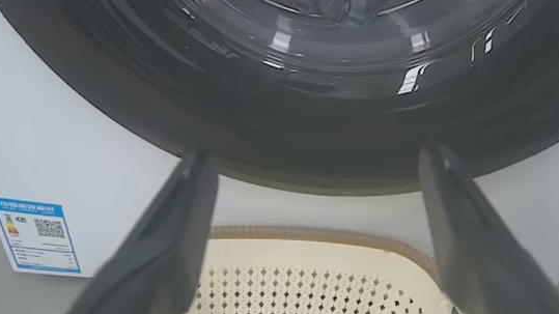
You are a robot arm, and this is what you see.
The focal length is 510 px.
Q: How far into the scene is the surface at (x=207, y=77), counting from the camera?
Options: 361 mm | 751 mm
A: 361 mm
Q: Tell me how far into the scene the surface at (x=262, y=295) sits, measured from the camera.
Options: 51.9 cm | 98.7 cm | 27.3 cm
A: 51.9 cm
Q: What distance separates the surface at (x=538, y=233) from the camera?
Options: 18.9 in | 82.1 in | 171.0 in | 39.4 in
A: 18.9 in
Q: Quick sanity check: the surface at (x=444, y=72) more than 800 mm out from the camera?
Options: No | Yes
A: No
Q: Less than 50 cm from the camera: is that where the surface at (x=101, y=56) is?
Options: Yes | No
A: Yes
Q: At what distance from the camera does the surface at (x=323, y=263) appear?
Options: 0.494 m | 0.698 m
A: 0.494 m
